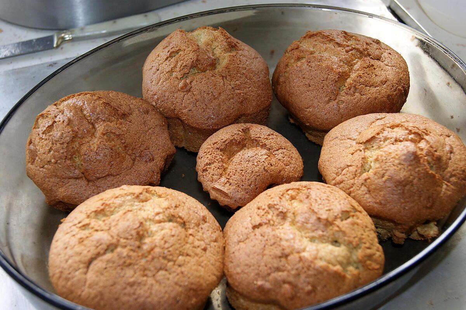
Checking the knife handle at x=106, y=28 against the spot at pixel x=303, y=246, the farther from the camera turns out to be the knife handle at x=106, y=28.
Checking the spot at pixel x=41, y=125 against the spot at pixel x=70, y=260, the farther from the camera turns out to be the spot at pixel x=41, y=125.
Relative to the camera, the small round cake at x=138, y=251 sits at a depth of 28cm.
In this image, the depth of the cracked cake crust at x=299, y=247 is roughly 28cm.
A string stretched from the knife handle at x=106, y=28 to the small round cake at x=138, y=251 would measure 28cm.
From where the picture was taken, the spot at pixel x=245, y=264 is about 29cm away.
